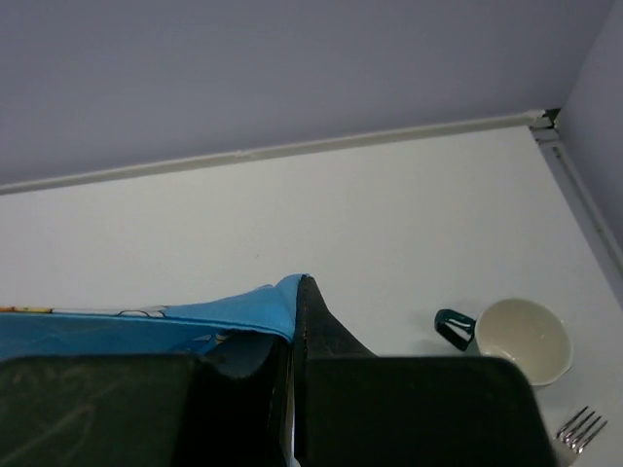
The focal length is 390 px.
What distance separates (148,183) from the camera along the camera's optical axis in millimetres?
675

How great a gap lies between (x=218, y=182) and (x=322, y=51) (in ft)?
0.88

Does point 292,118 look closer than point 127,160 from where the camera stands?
Yes

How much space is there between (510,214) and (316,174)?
0.30 meters

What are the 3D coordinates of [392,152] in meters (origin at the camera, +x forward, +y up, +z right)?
(0.638, 0.140, 0.132)

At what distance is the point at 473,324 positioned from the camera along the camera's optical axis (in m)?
0.37

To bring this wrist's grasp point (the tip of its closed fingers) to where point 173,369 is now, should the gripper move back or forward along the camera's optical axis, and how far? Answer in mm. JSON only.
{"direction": "back", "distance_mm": 116}

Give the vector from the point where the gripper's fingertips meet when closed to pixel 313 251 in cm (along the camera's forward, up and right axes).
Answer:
(40.3, -0.2, 0.6)

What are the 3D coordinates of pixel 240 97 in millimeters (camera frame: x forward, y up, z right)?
(597, 216, -113)

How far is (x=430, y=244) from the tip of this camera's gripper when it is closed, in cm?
42.2

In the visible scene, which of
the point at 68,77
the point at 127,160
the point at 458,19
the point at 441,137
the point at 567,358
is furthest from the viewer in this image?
the point at 127,160

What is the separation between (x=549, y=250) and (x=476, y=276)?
107 mm

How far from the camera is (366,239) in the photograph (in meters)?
0.55

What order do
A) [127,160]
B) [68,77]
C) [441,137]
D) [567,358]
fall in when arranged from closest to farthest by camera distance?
1. [567,358]
2. [68,77]
3. [441,137]
4. [127,160]

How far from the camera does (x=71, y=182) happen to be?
2.319 ft

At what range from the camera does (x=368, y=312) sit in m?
0.49

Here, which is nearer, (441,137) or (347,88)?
(347,88)

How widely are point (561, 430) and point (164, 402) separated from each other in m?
0.49

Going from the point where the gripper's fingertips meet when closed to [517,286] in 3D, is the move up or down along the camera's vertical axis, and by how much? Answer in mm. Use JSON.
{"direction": "down", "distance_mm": 45}

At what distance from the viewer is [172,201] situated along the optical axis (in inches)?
25.26

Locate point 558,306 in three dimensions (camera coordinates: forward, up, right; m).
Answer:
(0.466, -0.086, 0.300)

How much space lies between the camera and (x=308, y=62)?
21.71 inches

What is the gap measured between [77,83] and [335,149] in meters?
0.40

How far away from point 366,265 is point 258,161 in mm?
274

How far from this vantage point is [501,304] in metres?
0.37

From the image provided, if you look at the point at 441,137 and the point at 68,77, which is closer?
the point at 68,77

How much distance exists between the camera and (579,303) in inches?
18.33
